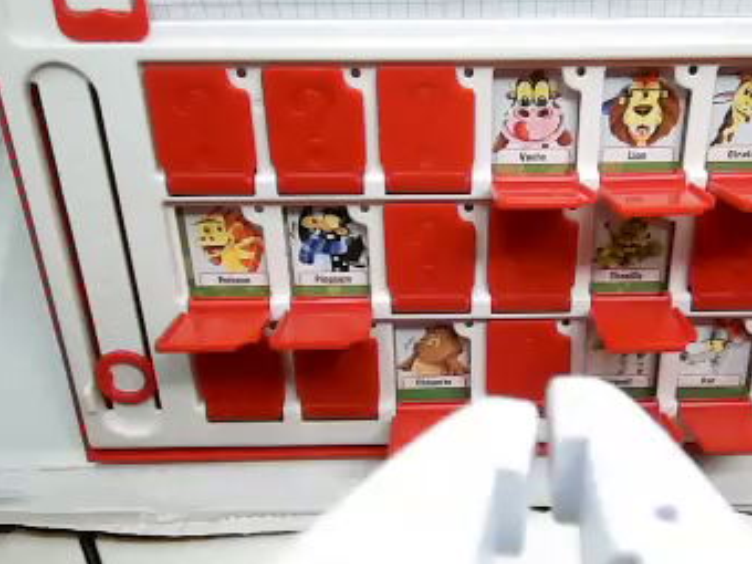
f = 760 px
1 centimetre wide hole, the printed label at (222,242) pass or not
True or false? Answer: false
